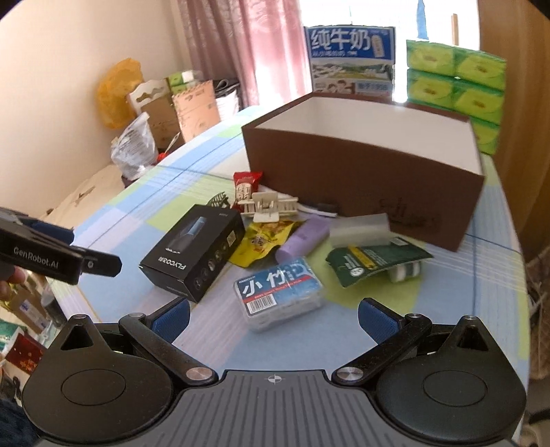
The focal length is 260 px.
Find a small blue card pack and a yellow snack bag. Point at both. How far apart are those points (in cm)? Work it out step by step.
Small blue card pack: at (281, 292), depth ≈ 24.7 cm
Yellow snack bag: at (262, 238), depth ≈ 32.4 cm
Difference across the image ≈ 5.7 cm
Depth difference = 32.4 - 24.7 = 7.7 cm
Total distance = sqrt(difference across the image^2 + depth difference^2) = sqrt(5.7^2 + 7.7^2) = 9.6 cm
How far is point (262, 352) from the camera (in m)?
0.232
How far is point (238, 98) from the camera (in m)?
1.620
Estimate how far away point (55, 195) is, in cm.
126.0
